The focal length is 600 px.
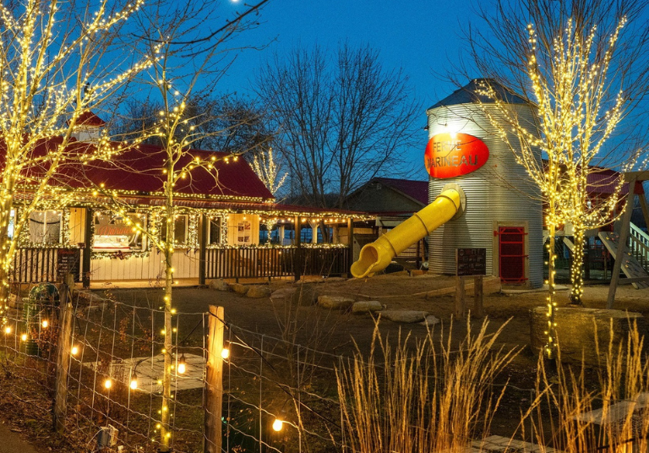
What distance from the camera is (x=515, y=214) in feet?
65.4

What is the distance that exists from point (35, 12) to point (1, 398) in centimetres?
454

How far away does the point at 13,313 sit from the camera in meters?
10.3

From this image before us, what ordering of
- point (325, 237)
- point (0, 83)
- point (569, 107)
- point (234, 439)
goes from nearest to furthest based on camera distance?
point (234, 439) < point (0, 83) < point (569, 107) < point (325, 237)

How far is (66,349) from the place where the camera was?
17.8ft

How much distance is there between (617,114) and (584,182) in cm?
232

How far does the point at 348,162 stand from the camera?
90.1ft

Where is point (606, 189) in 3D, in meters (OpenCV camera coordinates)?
(14.50, -1.89, 30.97)

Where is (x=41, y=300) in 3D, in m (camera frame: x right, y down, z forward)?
(-3.68, 0.96, 7.83)

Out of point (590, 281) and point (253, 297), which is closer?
point (253, 297)

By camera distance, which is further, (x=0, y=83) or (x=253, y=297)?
(x=253, y=297)

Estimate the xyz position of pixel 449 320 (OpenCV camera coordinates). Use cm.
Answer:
(250, 189, 1208)

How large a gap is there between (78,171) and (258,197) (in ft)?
22.3

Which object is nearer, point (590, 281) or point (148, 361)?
point (148, 361)

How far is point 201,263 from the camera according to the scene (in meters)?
18.9

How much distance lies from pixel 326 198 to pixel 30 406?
3135 centimetres

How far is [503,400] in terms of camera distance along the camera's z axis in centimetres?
630

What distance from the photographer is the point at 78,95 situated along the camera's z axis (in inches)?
286

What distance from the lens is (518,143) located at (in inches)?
757

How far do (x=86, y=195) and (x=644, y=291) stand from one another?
1676 centimetres

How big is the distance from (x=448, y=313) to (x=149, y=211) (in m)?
9.57

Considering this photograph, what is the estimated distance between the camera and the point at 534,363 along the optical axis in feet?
26.5

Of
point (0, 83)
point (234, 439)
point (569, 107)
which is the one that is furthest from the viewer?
point (569, 107)
